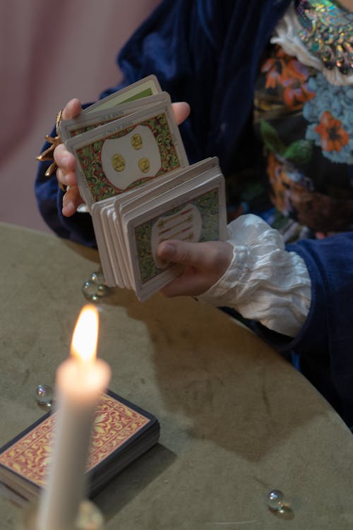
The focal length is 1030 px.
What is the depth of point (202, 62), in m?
0.781
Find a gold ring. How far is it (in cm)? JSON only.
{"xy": [50, 149], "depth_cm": 61.3}
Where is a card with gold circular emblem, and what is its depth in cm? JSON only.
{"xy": [128, 152], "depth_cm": 60.1}
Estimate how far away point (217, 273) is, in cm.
58.6
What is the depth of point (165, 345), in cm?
57.9
